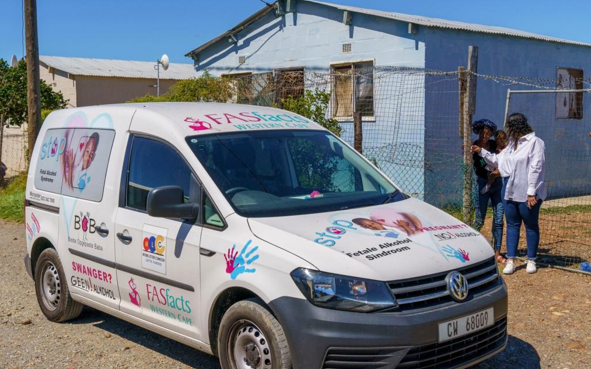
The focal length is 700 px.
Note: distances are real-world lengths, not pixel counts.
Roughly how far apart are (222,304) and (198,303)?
0.20m

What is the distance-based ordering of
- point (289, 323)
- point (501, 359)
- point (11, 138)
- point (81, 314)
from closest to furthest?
1. point (289, 323)
2. point (501, 359)
3. point (81, 314)
4. point (11, 138)

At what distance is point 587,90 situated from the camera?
24.8 ft

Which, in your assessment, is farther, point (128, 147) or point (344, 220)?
point (128, 147)

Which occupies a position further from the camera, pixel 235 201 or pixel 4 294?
pixel 4 294

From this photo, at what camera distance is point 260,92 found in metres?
13.0

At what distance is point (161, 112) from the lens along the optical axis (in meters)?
5.35

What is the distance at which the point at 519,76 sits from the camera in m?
13.9

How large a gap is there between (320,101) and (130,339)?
5533 millimetres

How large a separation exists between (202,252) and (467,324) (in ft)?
5.75

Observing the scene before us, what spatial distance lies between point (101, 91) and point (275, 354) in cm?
2603

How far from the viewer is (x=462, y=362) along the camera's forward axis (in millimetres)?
4301

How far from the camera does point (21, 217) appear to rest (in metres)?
13.3

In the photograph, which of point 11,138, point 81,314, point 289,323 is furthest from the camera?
point 11,138

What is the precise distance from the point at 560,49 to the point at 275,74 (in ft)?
20.4

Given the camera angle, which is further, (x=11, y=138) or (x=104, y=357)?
(x=11, y=138)

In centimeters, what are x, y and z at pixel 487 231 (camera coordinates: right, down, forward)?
(275, 68, 992)

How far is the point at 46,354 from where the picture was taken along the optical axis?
5.68m

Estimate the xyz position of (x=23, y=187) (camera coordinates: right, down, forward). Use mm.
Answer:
(-6297, 81, 16197)

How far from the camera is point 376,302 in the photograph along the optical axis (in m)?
3.99

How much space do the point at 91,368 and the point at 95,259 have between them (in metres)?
0.85

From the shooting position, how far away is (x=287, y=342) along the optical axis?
4.11 meters

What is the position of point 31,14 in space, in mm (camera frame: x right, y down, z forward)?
(-5138, -3320, 13668)
